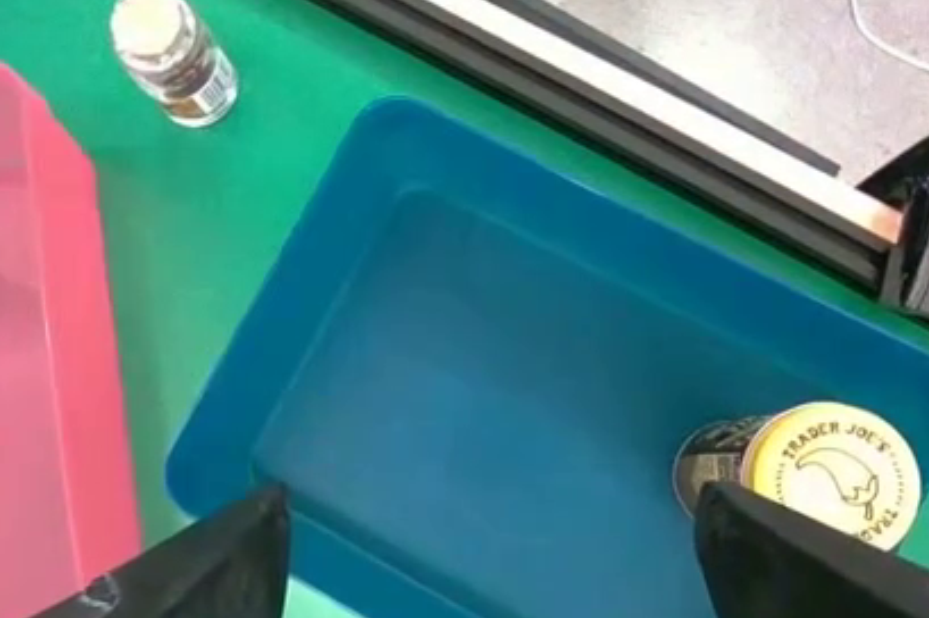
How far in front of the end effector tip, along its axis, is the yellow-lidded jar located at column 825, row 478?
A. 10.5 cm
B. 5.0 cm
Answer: A
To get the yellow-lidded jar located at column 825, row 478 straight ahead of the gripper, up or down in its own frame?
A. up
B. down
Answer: B
